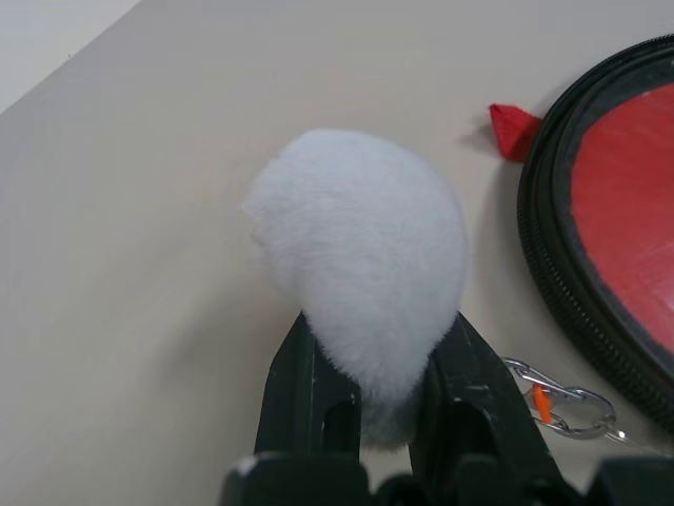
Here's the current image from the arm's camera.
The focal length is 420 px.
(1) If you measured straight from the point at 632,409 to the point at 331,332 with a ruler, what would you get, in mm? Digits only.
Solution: 115
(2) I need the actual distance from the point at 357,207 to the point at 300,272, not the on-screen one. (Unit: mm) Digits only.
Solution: 14
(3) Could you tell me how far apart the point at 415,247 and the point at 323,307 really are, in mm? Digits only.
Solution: 18
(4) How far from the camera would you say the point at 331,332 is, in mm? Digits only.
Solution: 65
